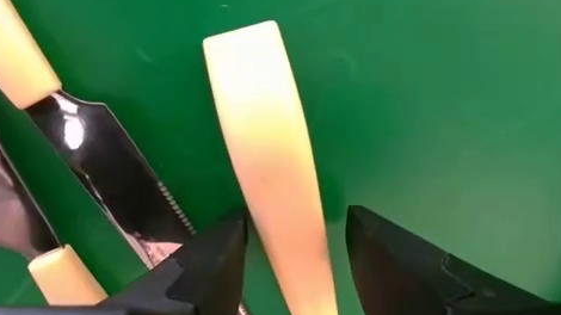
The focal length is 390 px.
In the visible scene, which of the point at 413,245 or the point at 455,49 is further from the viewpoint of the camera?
the point at 455,49

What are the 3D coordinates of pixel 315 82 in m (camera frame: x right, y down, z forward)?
(0.009, -0.019, 0.103)

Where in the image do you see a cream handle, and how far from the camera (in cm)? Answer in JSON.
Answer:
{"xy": [264, 152], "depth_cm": 9.2}

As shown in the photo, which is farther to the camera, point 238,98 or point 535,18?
point 535,18

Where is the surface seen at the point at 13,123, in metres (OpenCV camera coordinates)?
(-0.063, -0.008, 0.089)

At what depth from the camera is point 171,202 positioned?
0.326 feet

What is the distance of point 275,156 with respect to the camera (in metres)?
0.093

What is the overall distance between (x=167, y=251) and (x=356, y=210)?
5.1cm

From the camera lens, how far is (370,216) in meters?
0.098

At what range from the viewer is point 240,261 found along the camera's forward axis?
0.091 meters

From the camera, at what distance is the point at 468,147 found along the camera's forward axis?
0.116 meters

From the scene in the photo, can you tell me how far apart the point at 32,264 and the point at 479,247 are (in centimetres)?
13.2

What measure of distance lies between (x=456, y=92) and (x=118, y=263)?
105mm

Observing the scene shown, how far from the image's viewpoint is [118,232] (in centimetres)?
10.0

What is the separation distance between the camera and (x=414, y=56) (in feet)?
0.347

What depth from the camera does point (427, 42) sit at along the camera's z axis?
0.105 m

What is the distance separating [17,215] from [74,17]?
0.161 ft

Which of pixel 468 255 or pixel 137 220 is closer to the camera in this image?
pixel 137 220
